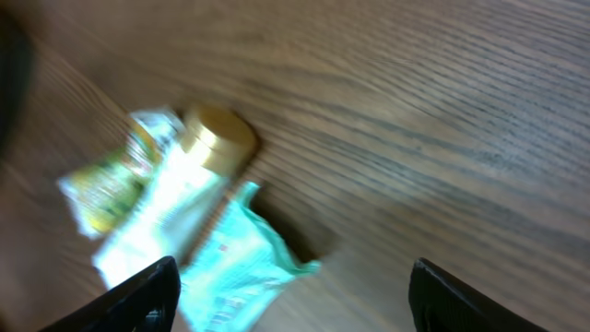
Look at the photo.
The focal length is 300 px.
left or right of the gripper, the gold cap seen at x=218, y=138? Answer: left
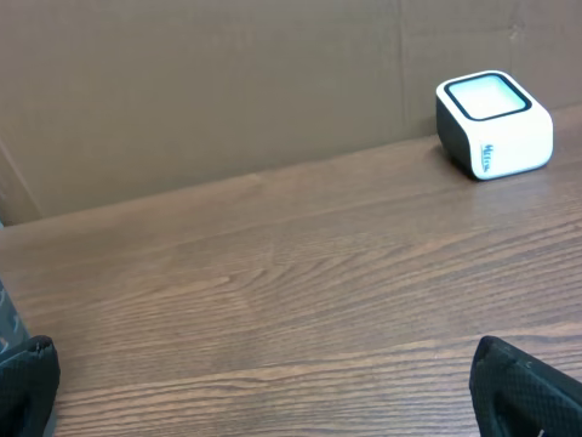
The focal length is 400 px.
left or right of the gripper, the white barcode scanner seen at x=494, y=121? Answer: right
